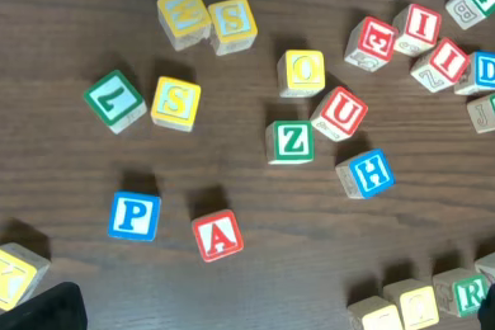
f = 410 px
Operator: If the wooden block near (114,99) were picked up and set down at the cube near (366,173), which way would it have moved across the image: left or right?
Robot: right
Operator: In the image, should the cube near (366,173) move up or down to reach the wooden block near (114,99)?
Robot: up
